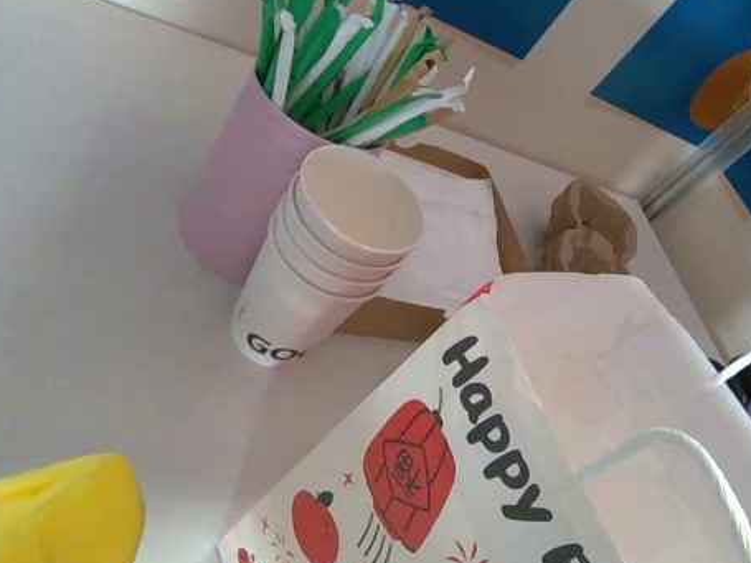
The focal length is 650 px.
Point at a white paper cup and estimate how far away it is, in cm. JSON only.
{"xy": [362, 212], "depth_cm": 39.2}
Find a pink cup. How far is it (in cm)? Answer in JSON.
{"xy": [259, 152], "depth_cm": 42.9}
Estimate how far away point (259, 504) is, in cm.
33.6
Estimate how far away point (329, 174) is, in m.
0.396
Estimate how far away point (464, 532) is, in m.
0.232
